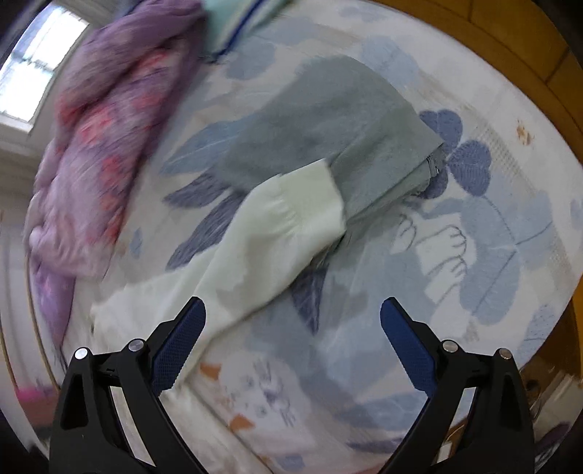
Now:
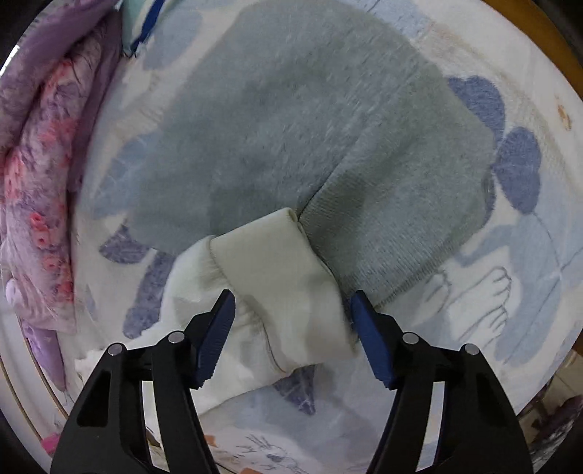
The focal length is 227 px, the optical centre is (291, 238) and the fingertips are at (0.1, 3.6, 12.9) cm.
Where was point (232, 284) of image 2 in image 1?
[288, 199]
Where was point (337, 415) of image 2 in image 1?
[335, 335]
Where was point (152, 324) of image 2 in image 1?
[206, 249]
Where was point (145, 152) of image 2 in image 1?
[227, 133]
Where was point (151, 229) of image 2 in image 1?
[237, 174]
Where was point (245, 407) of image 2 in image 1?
[262, 323]
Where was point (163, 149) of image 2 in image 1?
[258, 129]
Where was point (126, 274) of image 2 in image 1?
[188, 216]
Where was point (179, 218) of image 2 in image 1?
[258, 168]
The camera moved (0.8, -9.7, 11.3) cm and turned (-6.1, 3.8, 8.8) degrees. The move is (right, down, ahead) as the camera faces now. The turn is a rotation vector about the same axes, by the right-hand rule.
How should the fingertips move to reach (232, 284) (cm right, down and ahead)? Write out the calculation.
Same point in image 1: (288, 199)
Lens distortion: small
With the camera's turn undone = (288, 199) rotated by (6.1, -3.8, -8.8) degrees = (265, 176)
Disparity in y = 176 - 284 = -108 px
Pixels from centre = 176 - 238 = -62 px
Depth = (focal length * move down - pixels from centre * move ahead) / disparity = (227 * (-9.7) - (-62) * 11.3) / (-108) = (-2201.9 - (-700.6)) / (-108) = -1501.3 / (-108) = 13.9 cm
Right of the camera ≈ -3.8 cm
Down from the camera ≈ 2.9 cm
From the fingertips = (right, down, depth) - fingertips = (-3.8, 2.9, 13.9) - (0.1, 3.6, 12.9) = (-3.9, -0.7, 1.0) cm
Is that point where the fingertips would close? maybe
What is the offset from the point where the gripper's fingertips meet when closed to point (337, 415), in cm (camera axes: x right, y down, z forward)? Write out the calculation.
Same point in image 1: (335, 335)
Lens distortion: too large to triangulate
Estimated depth ≈ 18.0 cm
Right of the camera ≈ 4.8 cm
Down from the camera ≈ 18.6 cm
From the fingertips = (right, down, depth) - fingertips = (4.8, 18.6, 18.0) - (0.1, 3.6, 12.9) = (4.7, 15.0, 5.1) cm
Is that point where the fingertips would close? no
